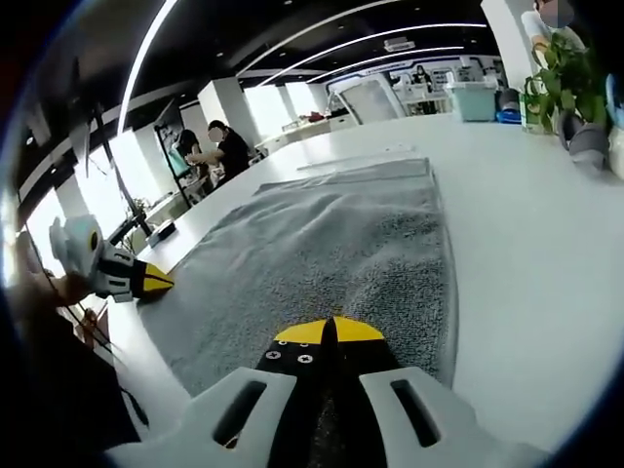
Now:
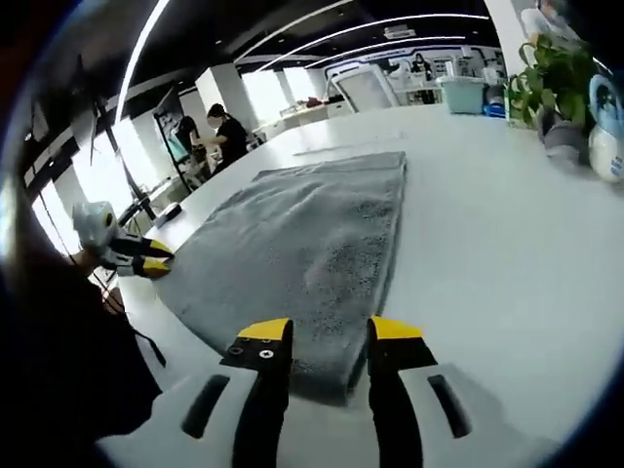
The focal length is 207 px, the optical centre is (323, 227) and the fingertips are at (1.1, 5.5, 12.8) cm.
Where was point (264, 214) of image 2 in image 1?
[270, 233]
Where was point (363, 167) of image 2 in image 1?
[384, 176]
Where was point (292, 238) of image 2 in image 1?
[308, 261]
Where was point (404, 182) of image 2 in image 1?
[437, 191]
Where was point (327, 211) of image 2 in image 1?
[350, 227]
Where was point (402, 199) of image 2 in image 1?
[442, 210]
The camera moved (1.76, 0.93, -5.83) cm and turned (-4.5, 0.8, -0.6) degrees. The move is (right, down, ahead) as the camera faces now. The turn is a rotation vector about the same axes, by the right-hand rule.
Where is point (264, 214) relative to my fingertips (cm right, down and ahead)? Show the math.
In image 1: (270, 233)
Lens distortion: small
With the camera's turn undone = (270, 233) rotated by (4.5, -0.8, 0.6) degrees = (267, 216)
Shift in x = 267 - 264 = 3 px, too small to triangulate
Depth by eye ≈ 30.2 cm
Right of the camera ≈ -8.9 cm
Down from the camera ≈ -2.1 cm
From the fingertips = (right, down, depth) - fingertips = (-8.9, -2.1, 30.2) - (1.1, 5.5, 12.8) = (-10.0, -7.6, 17.4) cm
Between the fingers? no
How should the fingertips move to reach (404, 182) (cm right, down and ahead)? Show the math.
In image 1: (437, 191)
Lens distortion: too large to triangulate
Depth by eye ≈ 26.1 cm
Right of the camera ≈ 10.9 cm
Down from the camera ≈ -6.1 cm
From the fingertips = (right, down, depth) - fingertips = (10.9, -6.1, 26.1) - (1.1, 5.5, 12.8) = (9.8, -11.6, 13.3) cm
Between the fingers? no
